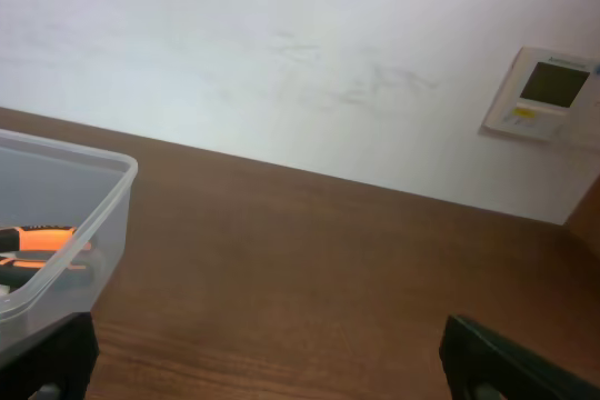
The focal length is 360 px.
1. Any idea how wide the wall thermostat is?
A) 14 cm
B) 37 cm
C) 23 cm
A
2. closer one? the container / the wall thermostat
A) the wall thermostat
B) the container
B
